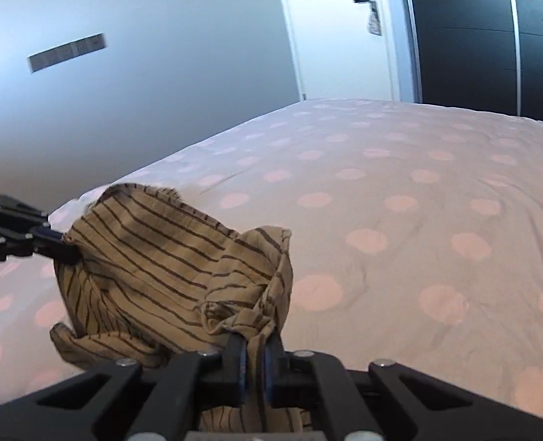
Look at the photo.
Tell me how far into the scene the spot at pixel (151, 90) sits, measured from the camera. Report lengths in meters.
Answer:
1.971 meters
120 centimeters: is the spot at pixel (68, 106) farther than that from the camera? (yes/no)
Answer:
yes
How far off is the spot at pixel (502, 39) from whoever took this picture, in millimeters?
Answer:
1704 millimeters
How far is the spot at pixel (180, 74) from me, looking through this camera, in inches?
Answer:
81.9 inches
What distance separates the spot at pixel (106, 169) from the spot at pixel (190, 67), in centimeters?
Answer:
80.7 centimeters
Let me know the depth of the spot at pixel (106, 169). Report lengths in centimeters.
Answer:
188.7 centimeters
